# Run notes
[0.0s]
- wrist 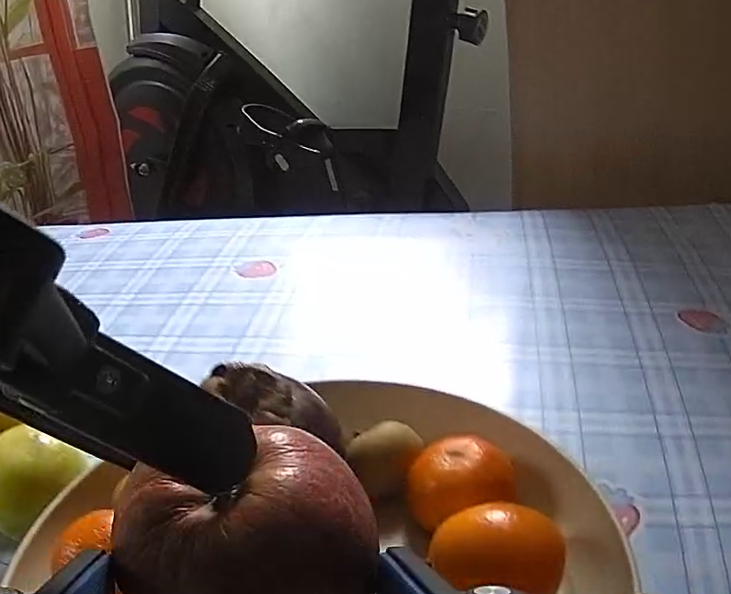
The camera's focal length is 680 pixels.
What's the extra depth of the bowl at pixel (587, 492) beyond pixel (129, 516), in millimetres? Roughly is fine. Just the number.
96
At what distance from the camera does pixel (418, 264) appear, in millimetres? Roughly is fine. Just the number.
435
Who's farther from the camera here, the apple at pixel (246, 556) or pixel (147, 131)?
pixel (147, 131)
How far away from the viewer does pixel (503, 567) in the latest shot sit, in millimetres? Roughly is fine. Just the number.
188
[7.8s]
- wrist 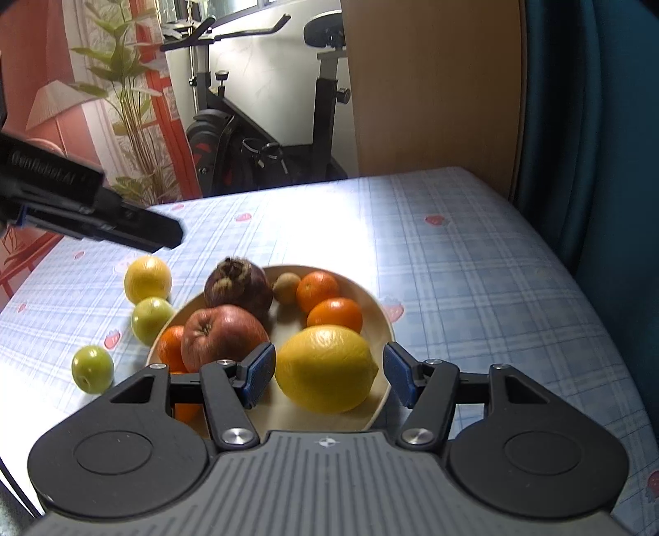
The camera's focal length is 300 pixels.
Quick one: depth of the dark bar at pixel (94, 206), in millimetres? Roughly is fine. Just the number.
111
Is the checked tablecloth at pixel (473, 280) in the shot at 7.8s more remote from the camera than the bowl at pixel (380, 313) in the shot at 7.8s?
Yes.
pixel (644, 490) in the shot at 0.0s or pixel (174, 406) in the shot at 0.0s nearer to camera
pixel (174, 406) in the shot at 0.0s
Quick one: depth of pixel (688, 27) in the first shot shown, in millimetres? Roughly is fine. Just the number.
474
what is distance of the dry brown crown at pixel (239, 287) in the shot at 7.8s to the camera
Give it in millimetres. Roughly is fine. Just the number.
234
